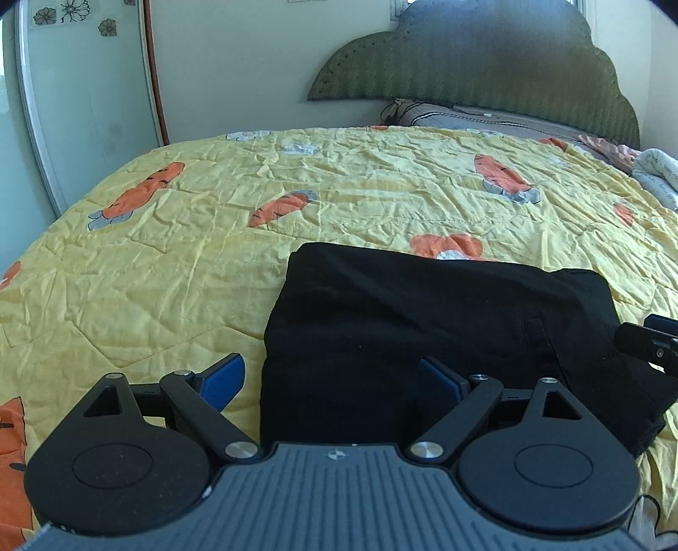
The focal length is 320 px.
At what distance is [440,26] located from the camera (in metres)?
0.994

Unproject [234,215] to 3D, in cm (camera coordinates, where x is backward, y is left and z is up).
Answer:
(-35.9, 11.9, 8.2)

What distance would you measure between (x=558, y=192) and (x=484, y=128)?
624mm

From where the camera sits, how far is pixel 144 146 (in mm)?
1168

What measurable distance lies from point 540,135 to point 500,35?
0.671 metres

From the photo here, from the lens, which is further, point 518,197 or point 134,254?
point 518,197

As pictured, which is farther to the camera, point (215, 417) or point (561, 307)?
point (561, 307)

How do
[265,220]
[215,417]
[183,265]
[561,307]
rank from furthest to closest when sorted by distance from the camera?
[265,220], [183,265], [561,307], [215,417]

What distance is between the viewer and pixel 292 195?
0.393m

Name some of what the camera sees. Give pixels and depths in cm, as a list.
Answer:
- green scalloped headboard [487, 64]: 109.3 cm
- folded black cloth pants [423, 322]: 17.2 cm
- crumpled yellow carrot-print quilt [339, 191]: 39.1 cm

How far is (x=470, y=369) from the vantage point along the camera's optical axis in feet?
0.502

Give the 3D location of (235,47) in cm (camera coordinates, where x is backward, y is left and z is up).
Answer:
(-108.5, 44.9, 107.1)

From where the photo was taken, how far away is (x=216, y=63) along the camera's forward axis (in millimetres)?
1128

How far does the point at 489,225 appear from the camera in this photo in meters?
0.331

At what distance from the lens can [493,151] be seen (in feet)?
1.864

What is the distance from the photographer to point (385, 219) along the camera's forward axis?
347 millimetres

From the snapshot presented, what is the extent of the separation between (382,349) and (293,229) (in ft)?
0.680

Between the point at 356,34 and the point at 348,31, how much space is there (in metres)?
0.039
